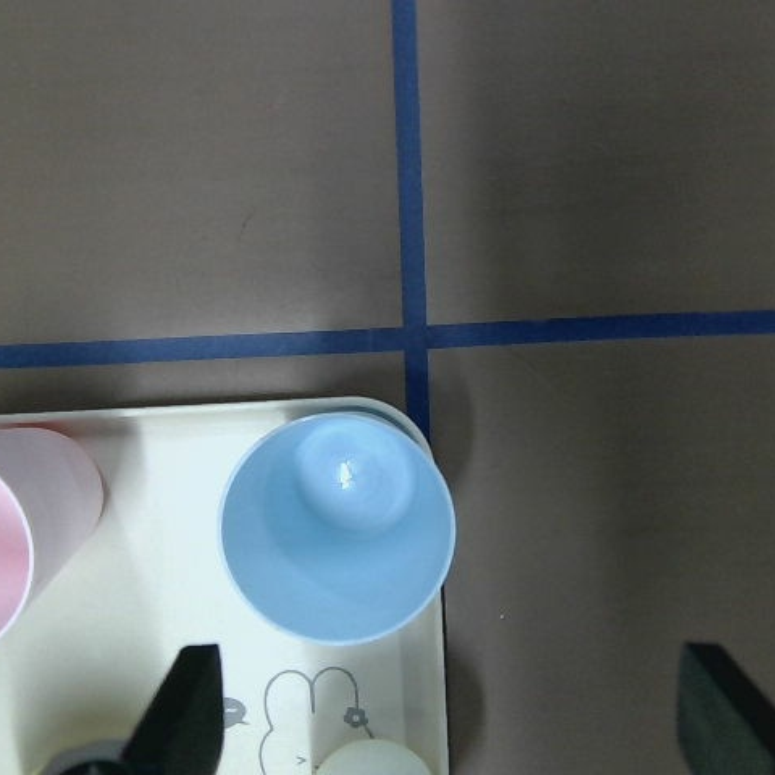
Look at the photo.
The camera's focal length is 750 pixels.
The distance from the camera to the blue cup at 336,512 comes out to 13 inches.
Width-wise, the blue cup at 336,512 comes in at 3 inches.
